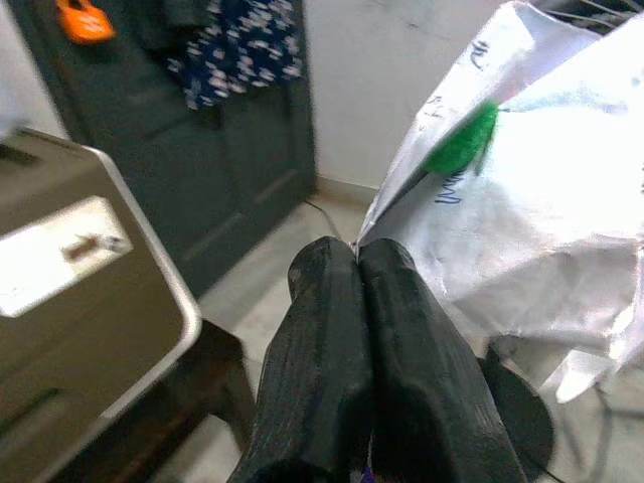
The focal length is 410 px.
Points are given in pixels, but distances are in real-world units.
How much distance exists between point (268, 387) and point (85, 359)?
13.09 inches

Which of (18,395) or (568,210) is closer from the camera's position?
(568,210)

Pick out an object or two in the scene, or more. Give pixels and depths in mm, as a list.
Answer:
- crinkled white wrapper [522,192]: 101 mm

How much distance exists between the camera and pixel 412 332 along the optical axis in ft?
0.210

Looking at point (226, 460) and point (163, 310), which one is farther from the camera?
point (226, 460)

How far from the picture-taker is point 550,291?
9.3cm

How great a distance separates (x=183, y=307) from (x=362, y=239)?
0.341m

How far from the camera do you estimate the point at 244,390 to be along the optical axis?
21.95 inches

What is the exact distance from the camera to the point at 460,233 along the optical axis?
0.106m

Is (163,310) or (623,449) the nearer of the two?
(163,310)

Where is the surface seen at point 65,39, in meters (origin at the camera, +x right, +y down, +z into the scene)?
(-0.449, -0.351, 0.720)

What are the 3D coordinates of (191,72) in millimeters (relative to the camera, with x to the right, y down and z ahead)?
(-285, -366, 899)

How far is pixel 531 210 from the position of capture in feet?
0.322

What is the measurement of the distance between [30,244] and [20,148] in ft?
0.414

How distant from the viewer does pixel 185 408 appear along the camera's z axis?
45.1 centimetres

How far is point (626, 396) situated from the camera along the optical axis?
2.804ft

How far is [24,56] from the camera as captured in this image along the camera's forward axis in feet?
2.013

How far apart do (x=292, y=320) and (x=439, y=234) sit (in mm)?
55
